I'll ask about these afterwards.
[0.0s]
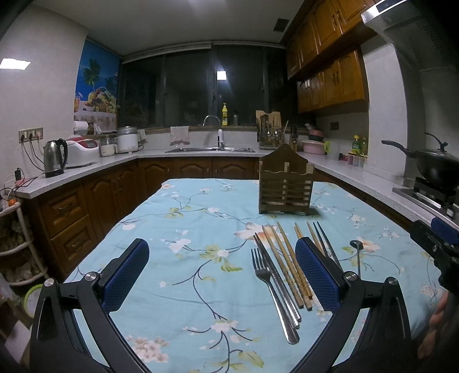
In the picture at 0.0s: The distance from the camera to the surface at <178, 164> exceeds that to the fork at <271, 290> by 1.30 metres.
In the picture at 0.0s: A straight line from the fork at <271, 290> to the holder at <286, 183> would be 0.29 metres long.
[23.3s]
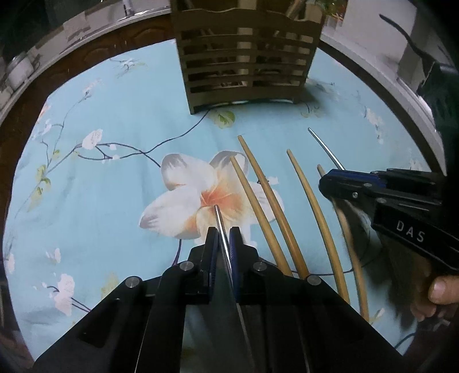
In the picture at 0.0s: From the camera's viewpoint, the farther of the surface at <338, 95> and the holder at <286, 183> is the surface at <338, 95>.
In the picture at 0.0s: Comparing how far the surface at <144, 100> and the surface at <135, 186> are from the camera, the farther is the surface at <144, 100>.
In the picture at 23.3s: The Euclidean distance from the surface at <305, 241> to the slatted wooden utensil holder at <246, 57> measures 0.17 metres.
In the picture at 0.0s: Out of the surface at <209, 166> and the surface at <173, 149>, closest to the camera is the surface at <209, 166>.
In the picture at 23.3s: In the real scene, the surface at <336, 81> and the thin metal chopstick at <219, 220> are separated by 0.35 metres, point to point.
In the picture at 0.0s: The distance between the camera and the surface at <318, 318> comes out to 0.15 metres.
